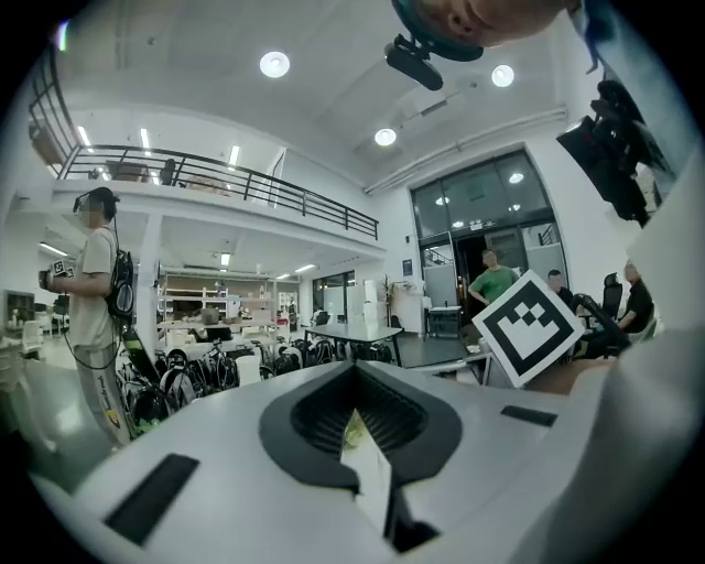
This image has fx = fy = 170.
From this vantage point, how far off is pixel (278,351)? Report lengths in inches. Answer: About 93.0 inches
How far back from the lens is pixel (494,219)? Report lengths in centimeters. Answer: About 310.2 centimeters
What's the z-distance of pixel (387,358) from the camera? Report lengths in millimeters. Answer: About 2213 millimeters
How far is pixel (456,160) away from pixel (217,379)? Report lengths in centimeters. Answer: About 632.7 centimeters
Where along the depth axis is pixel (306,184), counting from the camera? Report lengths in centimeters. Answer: About 369.5 centimeters
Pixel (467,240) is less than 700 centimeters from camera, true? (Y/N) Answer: Y
